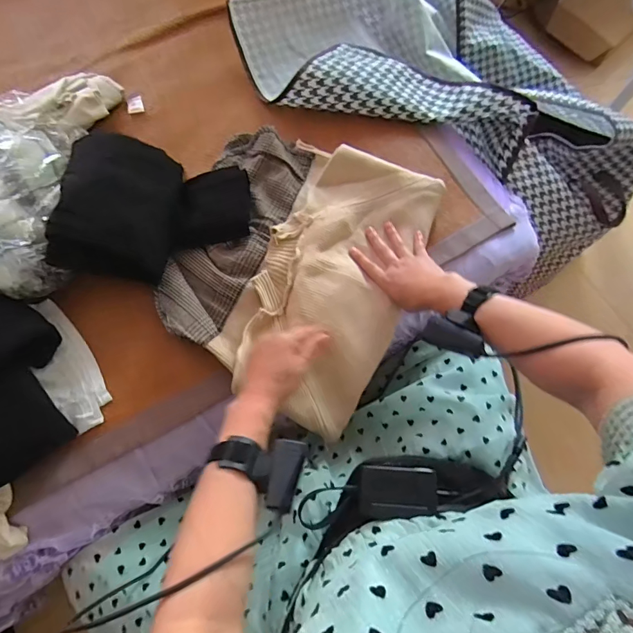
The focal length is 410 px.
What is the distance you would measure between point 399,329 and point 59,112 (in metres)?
0.651

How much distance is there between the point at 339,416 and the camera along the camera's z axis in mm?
599

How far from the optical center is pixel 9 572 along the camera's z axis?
55.6 centimetres

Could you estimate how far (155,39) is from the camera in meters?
0.794

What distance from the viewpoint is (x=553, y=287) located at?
4.451 ft

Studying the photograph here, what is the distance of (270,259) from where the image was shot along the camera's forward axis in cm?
62.4

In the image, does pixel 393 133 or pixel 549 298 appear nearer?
pixel 393 133

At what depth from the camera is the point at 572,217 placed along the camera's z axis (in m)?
0.830

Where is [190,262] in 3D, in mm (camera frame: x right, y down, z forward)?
(-196, -84, 642)

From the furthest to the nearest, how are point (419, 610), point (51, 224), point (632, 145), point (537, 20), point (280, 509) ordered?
point (537, 20), point (632, 145), point (51, 224), point (280, 509), point (419, 610)

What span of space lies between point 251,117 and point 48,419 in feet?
1.897

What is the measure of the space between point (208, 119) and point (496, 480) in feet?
2.396

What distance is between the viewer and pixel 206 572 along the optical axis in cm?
34.5

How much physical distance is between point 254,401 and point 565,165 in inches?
33.04

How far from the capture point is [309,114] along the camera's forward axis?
2.390ft

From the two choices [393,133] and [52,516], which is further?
[393,133]

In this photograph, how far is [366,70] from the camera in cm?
70.9

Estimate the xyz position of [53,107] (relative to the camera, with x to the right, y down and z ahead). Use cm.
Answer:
(-42.1, -33.6, 66.4)

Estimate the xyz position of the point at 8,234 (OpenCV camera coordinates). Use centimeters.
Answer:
(-41.6, -11.1, 55.9)

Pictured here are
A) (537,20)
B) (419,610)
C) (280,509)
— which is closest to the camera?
(419,610)

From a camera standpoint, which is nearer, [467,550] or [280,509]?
[467,550]

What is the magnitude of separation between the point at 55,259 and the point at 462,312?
547 millimetres

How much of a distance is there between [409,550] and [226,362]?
0.363 metres
